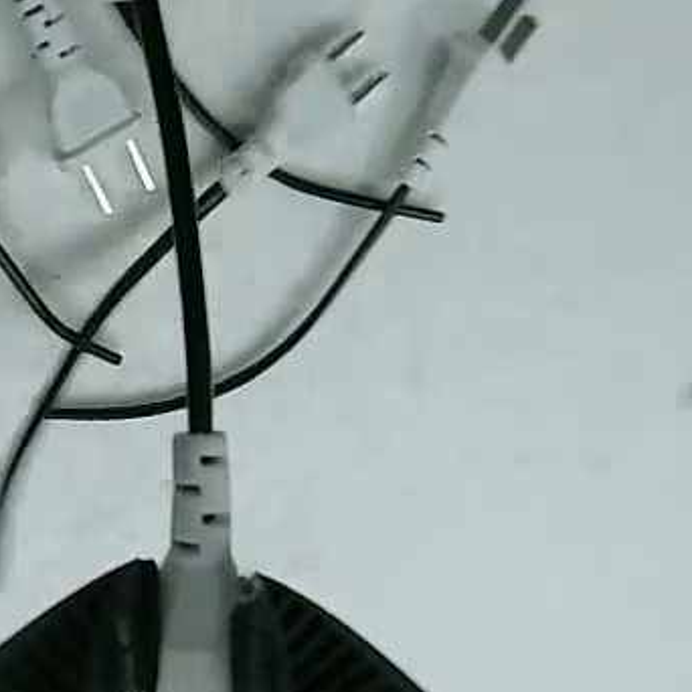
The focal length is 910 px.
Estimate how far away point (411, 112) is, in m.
0.25
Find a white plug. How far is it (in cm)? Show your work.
Pixel: (90, 114)
Edge pixels: (50, 108), (121, 90)
Size in pixels = √((121 − 50)² + (108 − 90)²) = 73 px
Physical size ≈ 1.8 cm
Distance from the camera = focal length × physical size ÷ size in pixels = 910 × 1.8 ÷ 73 = 22.4 cm
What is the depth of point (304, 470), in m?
0.29
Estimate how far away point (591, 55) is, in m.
0.26
